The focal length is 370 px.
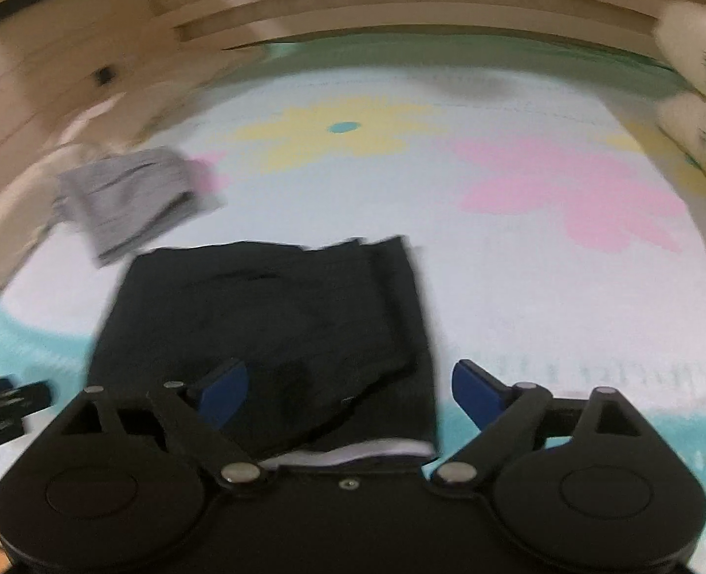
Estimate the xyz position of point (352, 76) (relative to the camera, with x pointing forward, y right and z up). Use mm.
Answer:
(732, -1, 475)

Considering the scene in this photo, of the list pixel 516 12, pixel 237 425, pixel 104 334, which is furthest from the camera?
pixel 516 12

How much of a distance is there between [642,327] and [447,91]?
548mm

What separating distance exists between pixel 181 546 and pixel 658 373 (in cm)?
33.6

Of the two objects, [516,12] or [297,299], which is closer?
[297,299]

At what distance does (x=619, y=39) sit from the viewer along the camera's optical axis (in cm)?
67.9

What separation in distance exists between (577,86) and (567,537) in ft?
2.89

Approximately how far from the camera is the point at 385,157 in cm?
47.6

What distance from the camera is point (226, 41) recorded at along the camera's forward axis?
99.5 cm

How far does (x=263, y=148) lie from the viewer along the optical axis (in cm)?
55.0

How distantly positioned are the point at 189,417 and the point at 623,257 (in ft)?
1.30

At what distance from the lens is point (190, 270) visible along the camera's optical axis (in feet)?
1.06

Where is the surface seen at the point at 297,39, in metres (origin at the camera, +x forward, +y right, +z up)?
(0.977, -0.177, 0.795)

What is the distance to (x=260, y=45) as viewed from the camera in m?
1.00

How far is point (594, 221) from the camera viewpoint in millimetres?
342

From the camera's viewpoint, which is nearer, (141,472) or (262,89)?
(141,472)

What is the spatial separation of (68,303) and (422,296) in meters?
0.45

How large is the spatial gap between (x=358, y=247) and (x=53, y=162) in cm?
73.0

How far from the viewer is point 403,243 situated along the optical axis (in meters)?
0.33

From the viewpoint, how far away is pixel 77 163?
23.44 inches

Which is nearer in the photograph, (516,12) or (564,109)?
(564,109)

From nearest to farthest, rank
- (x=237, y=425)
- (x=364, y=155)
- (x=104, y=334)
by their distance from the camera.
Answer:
(x=237, y=425) < (x=104, y=334) < (x=364, y=155)

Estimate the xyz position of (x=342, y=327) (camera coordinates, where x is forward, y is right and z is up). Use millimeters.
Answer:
(271, -8, -30)
